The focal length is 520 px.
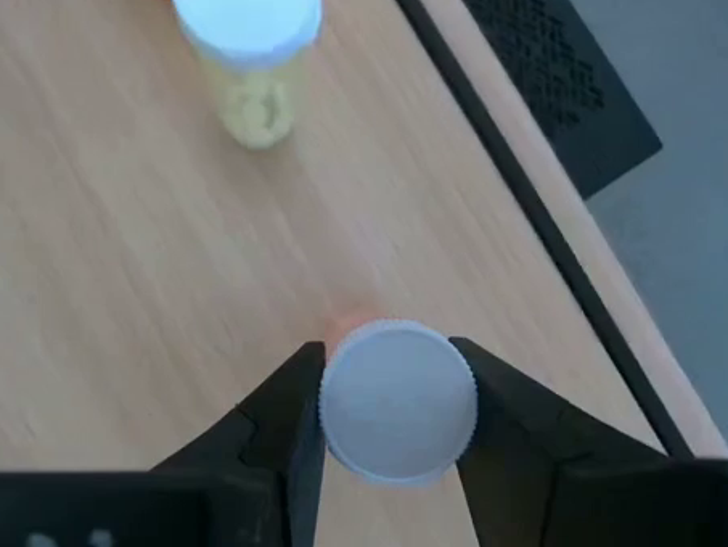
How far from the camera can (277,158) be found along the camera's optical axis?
157 millimetres

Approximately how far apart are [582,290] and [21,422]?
0.611 feet

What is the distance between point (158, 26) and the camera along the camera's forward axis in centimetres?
15.5

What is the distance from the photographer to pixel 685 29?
122.3 cm

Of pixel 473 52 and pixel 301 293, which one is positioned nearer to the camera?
pixel 301 293

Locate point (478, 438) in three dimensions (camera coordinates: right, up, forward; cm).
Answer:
(1.8, -2.7, 8.6)

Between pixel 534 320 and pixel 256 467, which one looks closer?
pixel 256 467

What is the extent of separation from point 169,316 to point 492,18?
19.38 inches

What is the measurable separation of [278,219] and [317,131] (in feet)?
0.10

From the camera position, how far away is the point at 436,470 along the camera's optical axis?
0.283ft

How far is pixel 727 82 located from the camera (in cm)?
122.6

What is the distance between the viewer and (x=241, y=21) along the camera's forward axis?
0.317 ft

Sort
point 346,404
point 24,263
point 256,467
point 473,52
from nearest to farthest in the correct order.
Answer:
point 256,467
point 346,404
point 24,263
point 473,52

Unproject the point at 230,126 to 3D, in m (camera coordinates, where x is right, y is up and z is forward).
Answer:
(-0.039, 0.043, 0.151)

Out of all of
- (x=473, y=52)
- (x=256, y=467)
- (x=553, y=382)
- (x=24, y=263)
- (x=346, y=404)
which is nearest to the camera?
(x=256, y=467)

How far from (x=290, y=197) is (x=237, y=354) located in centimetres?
4.9

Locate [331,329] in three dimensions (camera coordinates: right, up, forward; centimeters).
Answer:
(-1.0, -1.6, 15.4)

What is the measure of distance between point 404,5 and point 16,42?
0.13 metres

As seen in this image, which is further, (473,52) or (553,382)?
(473,52)

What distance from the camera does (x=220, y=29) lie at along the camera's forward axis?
0.315ft

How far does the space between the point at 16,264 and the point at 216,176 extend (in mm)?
62

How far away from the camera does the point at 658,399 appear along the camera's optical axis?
0.641ft

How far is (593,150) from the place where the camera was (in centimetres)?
52.3
